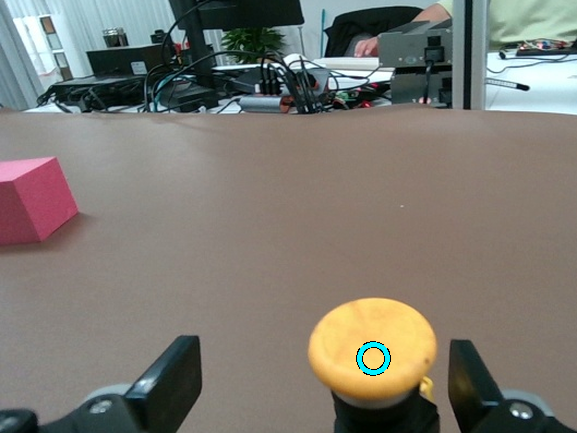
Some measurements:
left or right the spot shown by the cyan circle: right
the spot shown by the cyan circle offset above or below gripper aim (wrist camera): 23 mm up
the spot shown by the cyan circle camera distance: 118 mm
